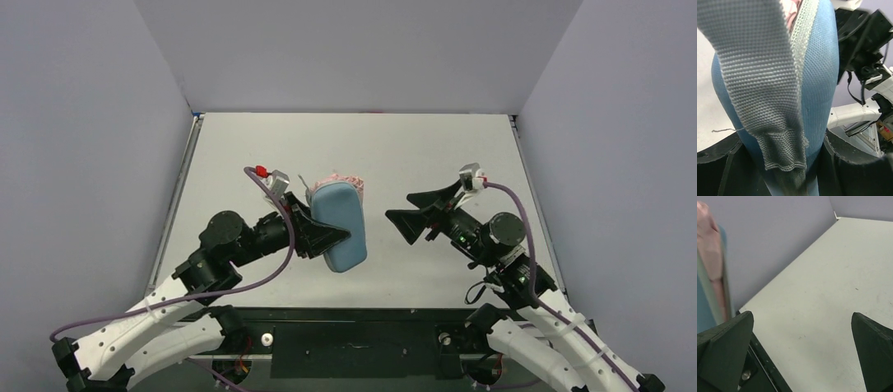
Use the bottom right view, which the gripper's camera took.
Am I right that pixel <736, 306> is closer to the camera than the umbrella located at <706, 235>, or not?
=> No.
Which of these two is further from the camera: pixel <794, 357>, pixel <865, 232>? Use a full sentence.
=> Of the two, pixel <794, 357> and pixel <865, 232>, the farther is pixel <865, 232>.
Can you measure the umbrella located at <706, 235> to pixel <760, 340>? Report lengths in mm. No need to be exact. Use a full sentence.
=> The distance of the umbrella located at <706, 235> from pixel <760, 340> is about 515 millimeters.
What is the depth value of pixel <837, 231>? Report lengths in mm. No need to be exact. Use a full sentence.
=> The camera's distance to pixel <837, 231> comes out to 848 millimeters.
